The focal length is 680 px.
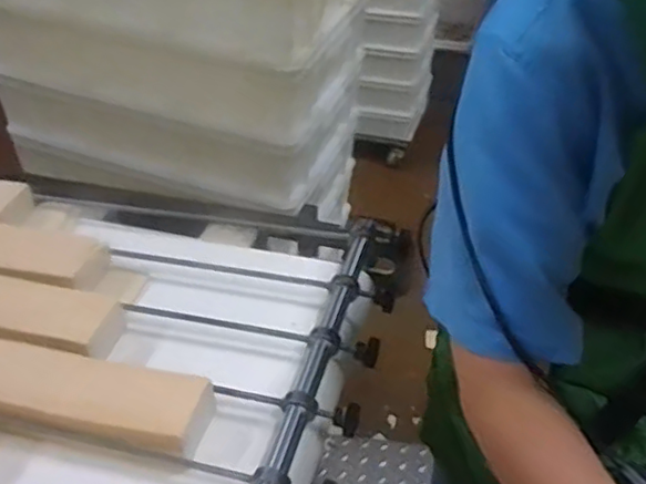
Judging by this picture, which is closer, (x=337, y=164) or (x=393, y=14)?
(x=337, y=164)

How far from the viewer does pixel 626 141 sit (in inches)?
19.73

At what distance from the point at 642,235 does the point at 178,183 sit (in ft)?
3.218

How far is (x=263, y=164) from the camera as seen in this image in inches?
50.05

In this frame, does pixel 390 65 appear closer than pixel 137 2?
No

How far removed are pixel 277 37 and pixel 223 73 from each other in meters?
0.190

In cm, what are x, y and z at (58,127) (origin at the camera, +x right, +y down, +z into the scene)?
(-53.9, -23.0, 140.0)

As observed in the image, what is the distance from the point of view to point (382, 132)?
2733 mm

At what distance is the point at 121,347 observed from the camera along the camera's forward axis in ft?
2.663

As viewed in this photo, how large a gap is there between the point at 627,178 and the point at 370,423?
157.5 centimetres

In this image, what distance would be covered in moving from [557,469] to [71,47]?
110.5cm

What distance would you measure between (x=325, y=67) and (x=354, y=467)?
3.198 ft

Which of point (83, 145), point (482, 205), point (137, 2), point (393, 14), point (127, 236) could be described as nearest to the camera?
point (482, 205)

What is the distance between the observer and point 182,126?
1.328 metres

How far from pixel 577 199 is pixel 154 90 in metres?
0.962

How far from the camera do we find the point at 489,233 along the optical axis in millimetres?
524

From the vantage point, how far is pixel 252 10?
1.045 m

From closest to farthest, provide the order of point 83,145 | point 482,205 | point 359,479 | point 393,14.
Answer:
point 482,205 → point 83,145 → point 359,479 → point 393,14

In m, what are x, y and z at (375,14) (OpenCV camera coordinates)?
(0.183, -0.800, 2.499)

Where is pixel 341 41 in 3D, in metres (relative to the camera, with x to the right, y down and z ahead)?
(0.033, -0.360, 1.268)

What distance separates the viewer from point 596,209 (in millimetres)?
520

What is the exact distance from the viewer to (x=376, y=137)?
107.80 inches

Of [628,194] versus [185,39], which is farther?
[185,39]
